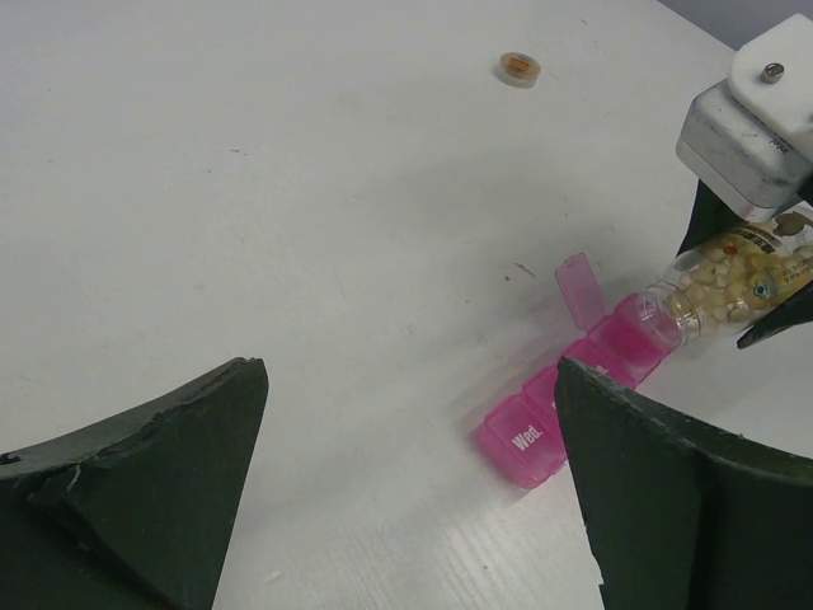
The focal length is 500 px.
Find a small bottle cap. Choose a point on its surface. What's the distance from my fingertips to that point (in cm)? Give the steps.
Where the fingertips would meet: at (407, 370), depth ~ 14.9 cm
Small bottle cap: at (517, 70), depth ~ 45.7 cm
Forward = object depth - fingertip depth = 45.7 - 14.9 = 30.8 cm
Right of the fingertips ~ 10.2 cm
Down from the fingertips ~ -23.9 cm
Distance = sqrt(forward**2 + right**2 + down**2) = sqrt(30.8**2 + 10.2**2 + (-23.9)**2) = 40.3 cm
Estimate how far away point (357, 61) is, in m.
0.441
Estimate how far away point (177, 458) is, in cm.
9.6
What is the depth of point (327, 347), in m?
0.271
